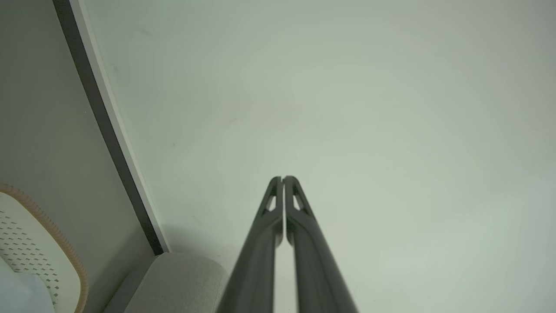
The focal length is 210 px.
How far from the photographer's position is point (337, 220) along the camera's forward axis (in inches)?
28.85

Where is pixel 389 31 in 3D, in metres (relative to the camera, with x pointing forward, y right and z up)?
(0.460, 0.246, 0.297)

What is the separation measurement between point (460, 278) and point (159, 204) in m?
1.252

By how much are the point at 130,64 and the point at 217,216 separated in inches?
19.89

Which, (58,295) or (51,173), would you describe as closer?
(58,295)

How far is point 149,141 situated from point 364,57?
0.608 meters

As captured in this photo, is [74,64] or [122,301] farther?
[122,301]

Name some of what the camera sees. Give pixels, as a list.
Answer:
- basket [31,243]

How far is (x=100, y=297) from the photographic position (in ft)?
1.867

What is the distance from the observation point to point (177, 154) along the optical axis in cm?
61.9

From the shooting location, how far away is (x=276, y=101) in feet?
1.770

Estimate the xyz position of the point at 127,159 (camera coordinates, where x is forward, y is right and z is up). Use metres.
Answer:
(0.617, -0.446, 0.018)

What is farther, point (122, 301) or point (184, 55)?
point (122, 301)

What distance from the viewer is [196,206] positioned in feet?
2.343

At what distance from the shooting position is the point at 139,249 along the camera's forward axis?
0.745 m

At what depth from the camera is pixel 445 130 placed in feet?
1.855

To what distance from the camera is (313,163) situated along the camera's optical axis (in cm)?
62.7

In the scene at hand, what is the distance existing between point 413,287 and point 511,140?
2.327ft
